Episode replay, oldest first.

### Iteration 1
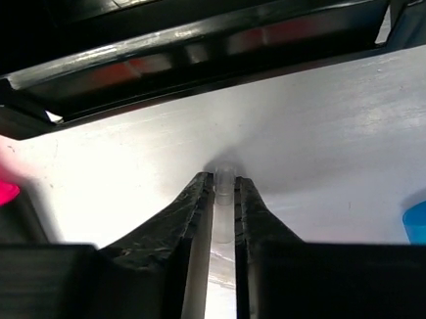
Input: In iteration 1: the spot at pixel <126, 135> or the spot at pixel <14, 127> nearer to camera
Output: the spot at pixel <14, 127>

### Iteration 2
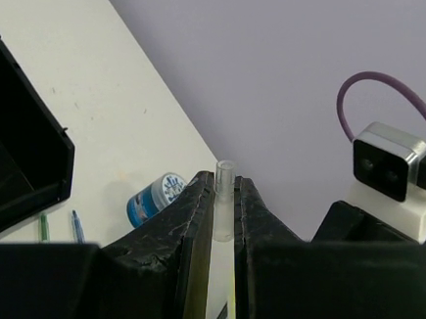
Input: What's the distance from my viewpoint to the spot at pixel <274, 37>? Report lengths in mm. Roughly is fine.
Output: around 730 mm
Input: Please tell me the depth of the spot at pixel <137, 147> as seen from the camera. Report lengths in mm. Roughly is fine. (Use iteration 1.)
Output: around 148 mm

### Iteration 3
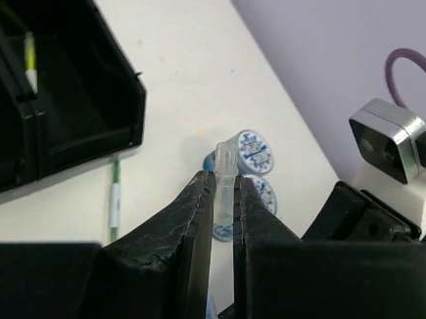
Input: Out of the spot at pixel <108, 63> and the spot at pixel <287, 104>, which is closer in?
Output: the spot at pixel <108, 63>
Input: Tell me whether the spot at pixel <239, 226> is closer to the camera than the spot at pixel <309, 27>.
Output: yes
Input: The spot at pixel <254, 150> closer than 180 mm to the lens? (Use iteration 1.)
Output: yes
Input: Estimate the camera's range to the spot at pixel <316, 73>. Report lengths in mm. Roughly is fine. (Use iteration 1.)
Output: around 130 mm

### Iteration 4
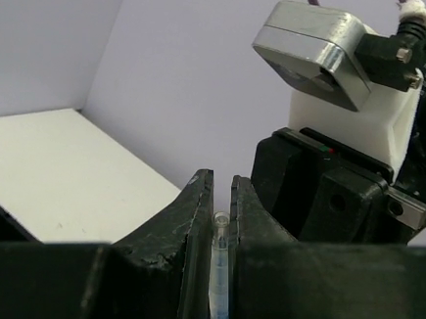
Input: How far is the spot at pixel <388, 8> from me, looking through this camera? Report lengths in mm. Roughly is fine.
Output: around 634 mm
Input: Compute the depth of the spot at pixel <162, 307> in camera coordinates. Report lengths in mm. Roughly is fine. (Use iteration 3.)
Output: around 65 mm

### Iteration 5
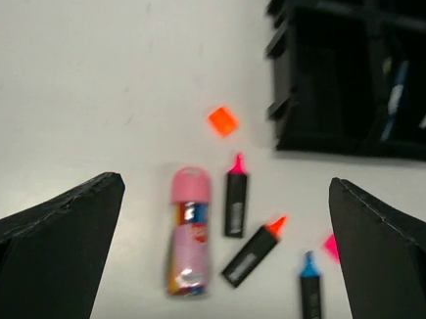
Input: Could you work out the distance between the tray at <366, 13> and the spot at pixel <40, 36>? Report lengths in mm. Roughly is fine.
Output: around 401 mm
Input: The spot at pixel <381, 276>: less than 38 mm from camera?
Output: no
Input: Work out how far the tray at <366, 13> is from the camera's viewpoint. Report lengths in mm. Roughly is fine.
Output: around 471 mm

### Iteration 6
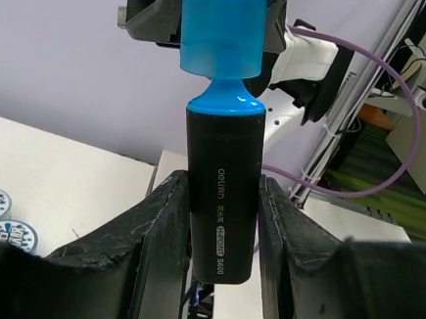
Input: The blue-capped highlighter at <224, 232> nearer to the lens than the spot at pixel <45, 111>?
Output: yes
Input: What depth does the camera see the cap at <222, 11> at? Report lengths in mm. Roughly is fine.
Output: around 111 mm
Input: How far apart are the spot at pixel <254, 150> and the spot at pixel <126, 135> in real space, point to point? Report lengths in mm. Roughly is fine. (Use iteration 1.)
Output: around 49 mm
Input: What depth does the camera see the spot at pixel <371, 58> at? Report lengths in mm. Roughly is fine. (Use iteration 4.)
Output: around 128 mm
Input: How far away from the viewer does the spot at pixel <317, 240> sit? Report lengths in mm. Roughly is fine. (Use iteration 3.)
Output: around 240 mm
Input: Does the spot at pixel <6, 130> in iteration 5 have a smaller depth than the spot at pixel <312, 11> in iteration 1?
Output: no
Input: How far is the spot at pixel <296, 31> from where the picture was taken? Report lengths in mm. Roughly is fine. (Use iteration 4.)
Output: around 137 mm
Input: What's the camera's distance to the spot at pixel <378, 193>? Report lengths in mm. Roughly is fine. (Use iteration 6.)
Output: around 2886 mm
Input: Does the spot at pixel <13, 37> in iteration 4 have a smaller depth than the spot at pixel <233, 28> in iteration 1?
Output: no
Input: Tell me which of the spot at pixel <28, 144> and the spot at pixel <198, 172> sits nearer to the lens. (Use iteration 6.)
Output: the spot at pixel <198, 172>
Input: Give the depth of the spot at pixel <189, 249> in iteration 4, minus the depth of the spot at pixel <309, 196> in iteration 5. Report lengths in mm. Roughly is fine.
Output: -393 mm
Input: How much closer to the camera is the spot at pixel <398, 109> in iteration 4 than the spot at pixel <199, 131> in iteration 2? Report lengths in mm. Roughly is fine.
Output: 705 mm
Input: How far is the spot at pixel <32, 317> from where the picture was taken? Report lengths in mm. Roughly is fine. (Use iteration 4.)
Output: around 32 mm
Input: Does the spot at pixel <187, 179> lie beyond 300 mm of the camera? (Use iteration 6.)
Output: no
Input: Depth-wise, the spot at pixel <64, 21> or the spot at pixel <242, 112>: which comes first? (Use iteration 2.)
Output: the spot at pixel <64, 21>
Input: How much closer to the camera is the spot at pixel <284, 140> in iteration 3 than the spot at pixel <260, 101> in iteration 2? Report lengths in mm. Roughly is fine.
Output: 112 mm
